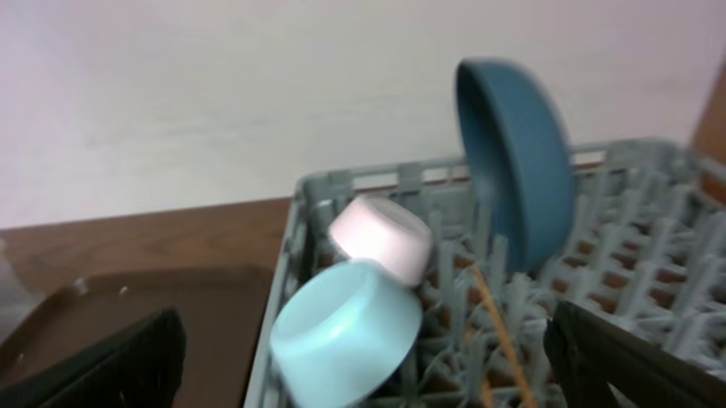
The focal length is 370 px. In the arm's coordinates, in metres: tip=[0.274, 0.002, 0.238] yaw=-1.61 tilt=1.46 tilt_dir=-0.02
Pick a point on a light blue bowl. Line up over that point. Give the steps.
Light blue bowl: at (346, 326)
Going straight down, the gripper lands: below the image
Error right in the image: about -0.025 m
Error up in the image: about 0.097 m
Image right, in the arm's axes = (cos(yaw), sin(yaw)) = (cos(-1.61), sin(-1.61)) = (-0.039, -0.999)
Image up, in the arm's axes = (-sin(yaw), cos(yaw)) = (0.999, -0.039)
Move = error right * image right + error up * image up = -0.025 * (-0.039, -0.999) + 0.097 * (0.999, -0.039) = (0.098, 0.021) m
Goal = tip + move = (0.274, 0.002) + (0.098, 0.021) = (0.372, 0.023) m
Distance to move = sqrt(0.098^2 + 0.021^2) = 0.100 m
Lined up before the move (within 0.02 m)? 0.100 >= 0.02, so no
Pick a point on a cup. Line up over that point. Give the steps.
Cup: at (377, 232)
Going straight down, the gripper lands: below the image
Error right in the image: about -0.004 m
Error up in the image: about 0.230 m
Image right, in the arm's axes = (cos(yaw), sin(yaw)) = (cos(-1.61), sin(-1.61)) = (-0.039, -0.999)
Image up, in the arm's axes = (-sin(yaw), cos(yaw)) = (0.999, -0.039)
Move = error right * image right + error up * image up = -0.004 * (-0.039, -0.999) + 0.230 * (0.999, -0.039) = (0.230, -0.005) m
Goal = tip + move = (0.274, 0.002) + (0.230, -0.005) = (0.504, -0.003) m
Distance to move = sqrt(0.230^2 + (-0.005)^2) = 0.230 m
Lined up before the move (within 0.02 m)? 0.230 >= 0.02, so no
